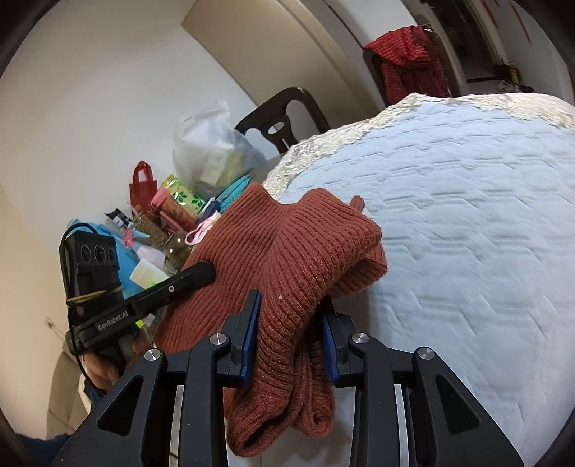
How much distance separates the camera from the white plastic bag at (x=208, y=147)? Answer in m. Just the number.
0.742
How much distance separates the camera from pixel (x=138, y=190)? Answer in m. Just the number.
0.695
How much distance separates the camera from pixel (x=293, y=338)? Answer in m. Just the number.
0.092
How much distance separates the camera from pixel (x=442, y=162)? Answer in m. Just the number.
0.213
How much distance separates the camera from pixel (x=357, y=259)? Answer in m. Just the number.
0.106
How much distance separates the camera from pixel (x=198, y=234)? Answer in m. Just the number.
0.566
